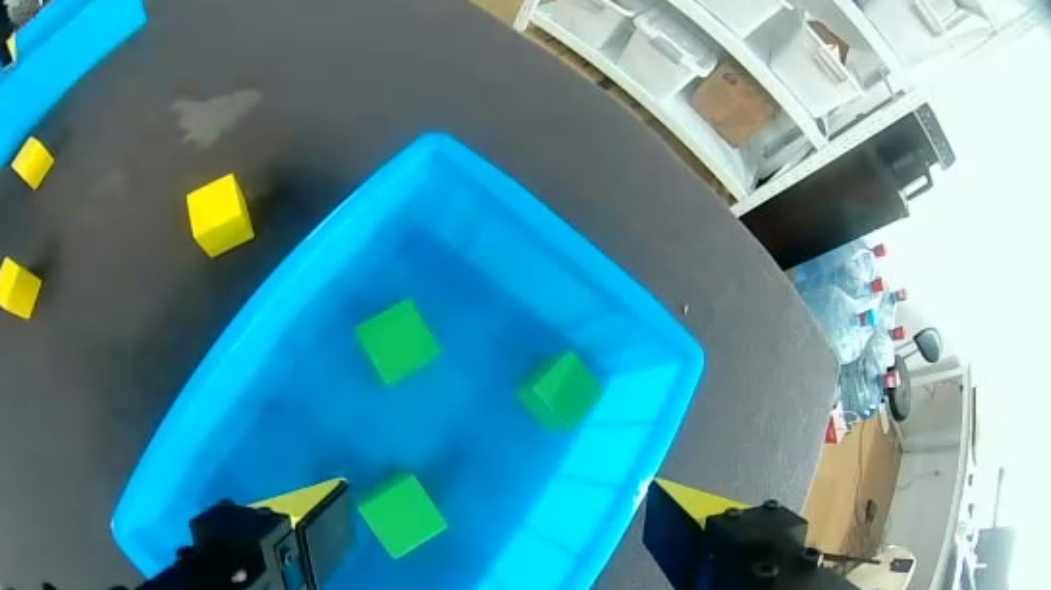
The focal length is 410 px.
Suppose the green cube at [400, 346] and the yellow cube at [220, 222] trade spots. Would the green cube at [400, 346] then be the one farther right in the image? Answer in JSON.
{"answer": "no"}

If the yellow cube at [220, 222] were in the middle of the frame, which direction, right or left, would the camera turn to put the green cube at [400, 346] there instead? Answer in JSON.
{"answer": "right"}

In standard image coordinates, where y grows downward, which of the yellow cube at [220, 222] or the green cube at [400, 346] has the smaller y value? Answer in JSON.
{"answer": "the yellow cube"}

